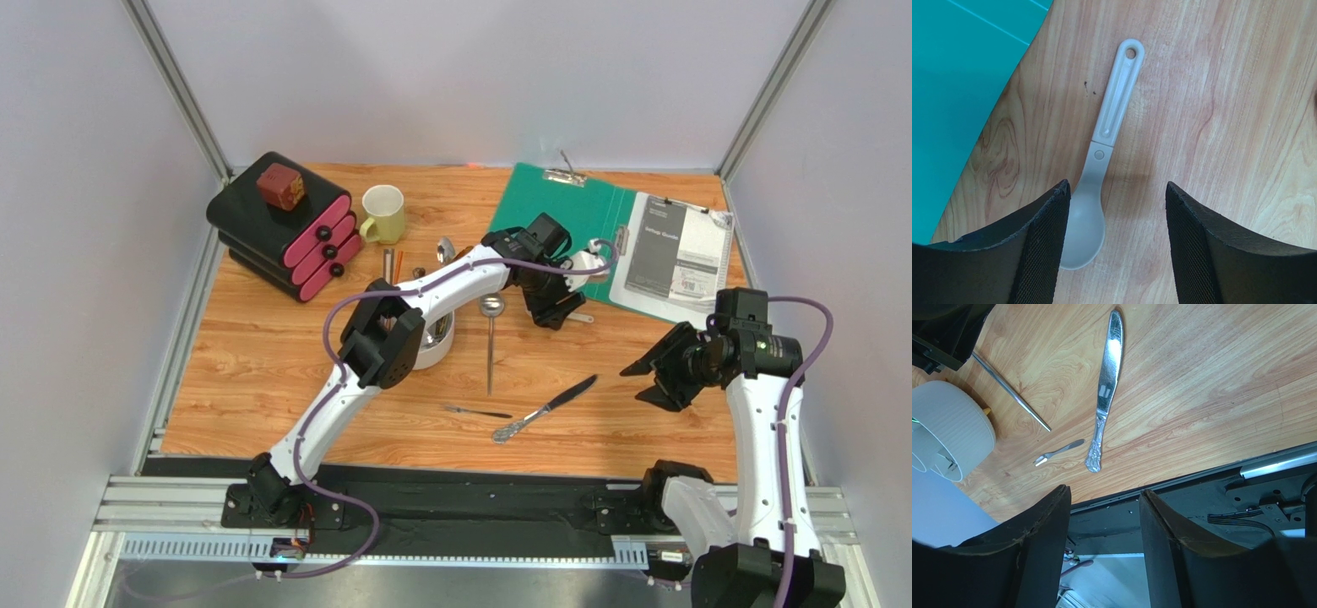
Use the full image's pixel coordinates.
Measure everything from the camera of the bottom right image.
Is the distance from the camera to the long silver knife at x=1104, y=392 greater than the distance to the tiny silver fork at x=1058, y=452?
no

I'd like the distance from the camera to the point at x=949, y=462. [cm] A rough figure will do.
42 cm

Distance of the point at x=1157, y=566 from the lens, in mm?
93 mm

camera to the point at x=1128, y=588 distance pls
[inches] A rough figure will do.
26 in

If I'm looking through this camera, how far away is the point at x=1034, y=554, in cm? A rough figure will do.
8 cm

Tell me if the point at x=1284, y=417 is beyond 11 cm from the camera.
yes

